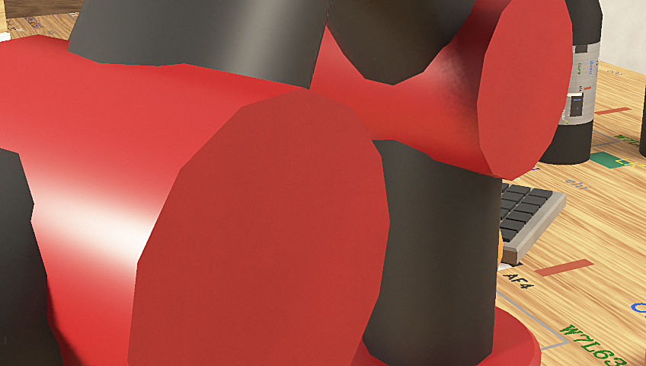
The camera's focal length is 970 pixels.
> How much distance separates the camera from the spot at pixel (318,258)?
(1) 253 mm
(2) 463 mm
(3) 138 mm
1
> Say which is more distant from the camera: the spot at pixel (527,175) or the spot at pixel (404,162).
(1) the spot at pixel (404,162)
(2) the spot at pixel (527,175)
2
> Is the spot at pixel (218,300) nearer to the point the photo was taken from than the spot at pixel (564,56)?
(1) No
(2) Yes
2
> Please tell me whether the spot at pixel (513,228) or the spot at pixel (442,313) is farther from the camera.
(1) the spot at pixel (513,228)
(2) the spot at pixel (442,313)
1
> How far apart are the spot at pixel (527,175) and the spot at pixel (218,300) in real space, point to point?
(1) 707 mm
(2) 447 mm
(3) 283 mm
1
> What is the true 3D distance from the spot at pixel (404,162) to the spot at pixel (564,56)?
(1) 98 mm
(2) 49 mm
1
